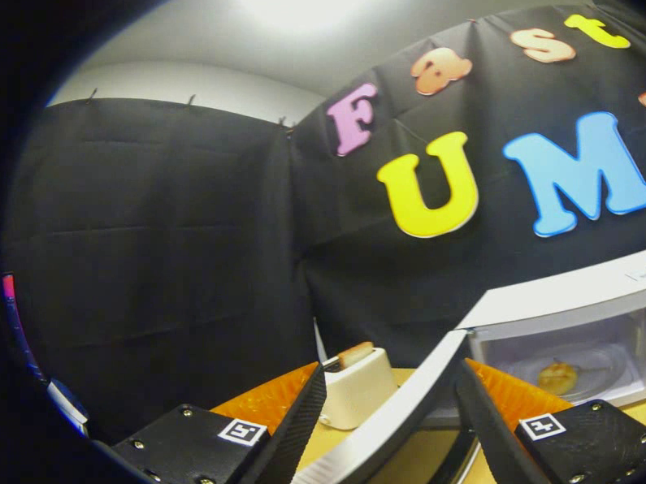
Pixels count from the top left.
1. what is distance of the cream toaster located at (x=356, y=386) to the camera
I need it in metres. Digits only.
0.457
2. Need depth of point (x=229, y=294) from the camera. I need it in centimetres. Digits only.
89.1
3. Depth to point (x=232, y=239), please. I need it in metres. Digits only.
0.967
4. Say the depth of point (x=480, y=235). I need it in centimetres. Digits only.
57.7
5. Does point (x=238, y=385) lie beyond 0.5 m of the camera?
yes
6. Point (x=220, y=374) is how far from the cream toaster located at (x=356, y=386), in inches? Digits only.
21.6
